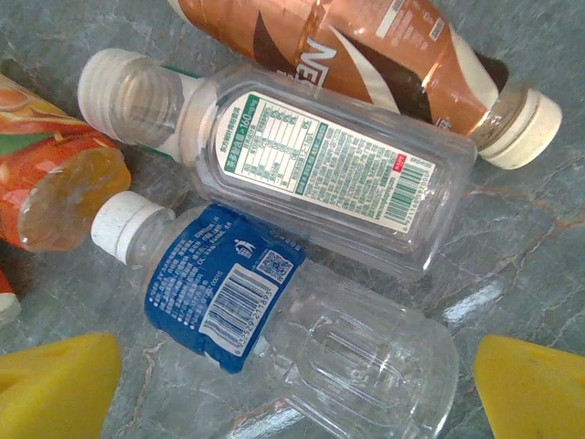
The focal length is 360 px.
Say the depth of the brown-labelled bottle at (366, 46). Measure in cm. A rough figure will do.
Looks like 13 centimetres.
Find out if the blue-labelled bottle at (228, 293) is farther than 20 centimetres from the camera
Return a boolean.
False
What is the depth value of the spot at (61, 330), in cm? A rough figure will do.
I'd estimate 22 centimetres.
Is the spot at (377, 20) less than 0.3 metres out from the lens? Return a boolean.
True
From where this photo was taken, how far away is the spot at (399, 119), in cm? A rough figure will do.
It's about 13 centimetres away.
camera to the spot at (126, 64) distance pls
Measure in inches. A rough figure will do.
Looks like 6 inches.
